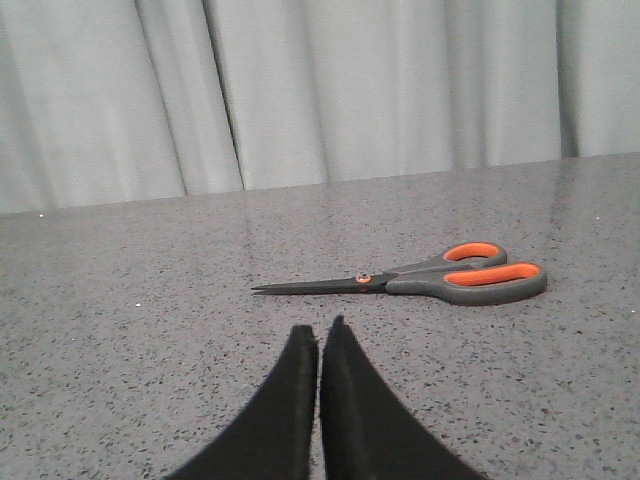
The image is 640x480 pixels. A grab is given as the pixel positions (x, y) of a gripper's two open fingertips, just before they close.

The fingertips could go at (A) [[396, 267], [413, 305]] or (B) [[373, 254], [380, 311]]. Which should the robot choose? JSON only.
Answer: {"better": "A", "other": "slips"}

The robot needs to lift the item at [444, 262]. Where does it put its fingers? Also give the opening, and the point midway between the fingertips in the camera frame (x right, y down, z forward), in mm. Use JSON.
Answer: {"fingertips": [[432, 253], [465, 311]], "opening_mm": 88, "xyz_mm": [89, 42, 350]}

